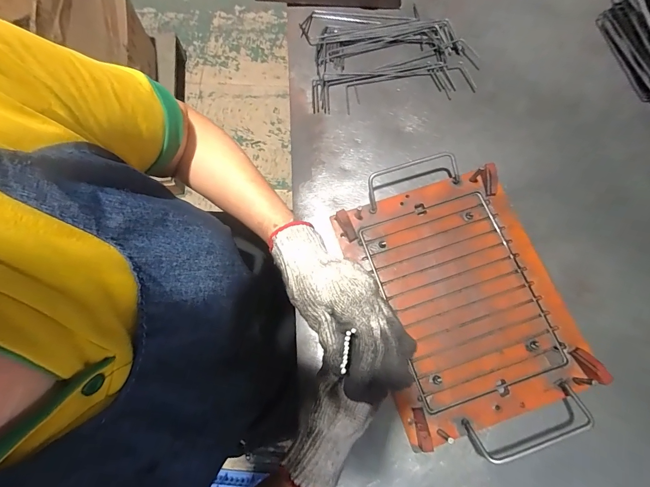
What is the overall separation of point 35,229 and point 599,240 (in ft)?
2.022

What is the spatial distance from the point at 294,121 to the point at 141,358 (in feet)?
1.395

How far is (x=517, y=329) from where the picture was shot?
40.3 cm

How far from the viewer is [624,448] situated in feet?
1.226

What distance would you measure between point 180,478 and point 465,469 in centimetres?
31.7

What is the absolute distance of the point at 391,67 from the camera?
21.26 inches

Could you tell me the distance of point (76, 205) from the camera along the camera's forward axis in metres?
0.190

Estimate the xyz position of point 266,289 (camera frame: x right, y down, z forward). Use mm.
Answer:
(-68, 53, 369)

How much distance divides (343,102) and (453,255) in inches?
11.85

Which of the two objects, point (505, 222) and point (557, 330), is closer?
point (557, 330)

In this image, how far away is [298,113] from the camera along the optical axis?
1.729 feet

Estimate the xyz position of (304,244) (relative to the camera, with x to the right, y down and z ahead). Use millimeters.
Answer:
(-20, 1, 307)

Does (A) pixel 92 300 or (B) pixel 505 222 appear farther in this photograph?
(B) pixel 505 222

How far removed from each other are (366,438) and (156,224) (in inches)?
13.36

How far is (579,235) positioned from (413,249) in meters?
0.243

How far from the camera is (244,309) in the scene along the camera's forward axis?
0.314 meters

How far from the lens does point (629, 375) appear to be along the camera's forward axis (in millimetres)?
395

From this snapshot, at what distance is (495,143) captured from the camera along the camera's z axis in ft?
1.641

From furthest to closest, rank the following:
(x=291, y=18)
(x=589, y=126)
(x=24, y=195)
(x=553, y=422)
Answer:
(x=291, y=18) > (x=589, y=126) > (x=553, y=422) > (x=24, y=195)

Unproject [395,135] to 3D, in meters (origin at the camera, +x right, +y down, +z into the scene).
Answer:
(0.111, -0.170, 0.504)

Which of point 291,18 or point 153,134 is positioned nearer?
point 153,134

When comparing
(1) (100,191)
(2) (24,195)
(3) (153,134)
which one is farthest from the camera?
(3) (153,134)

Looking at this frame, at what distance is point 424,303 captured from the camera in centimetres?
41.8
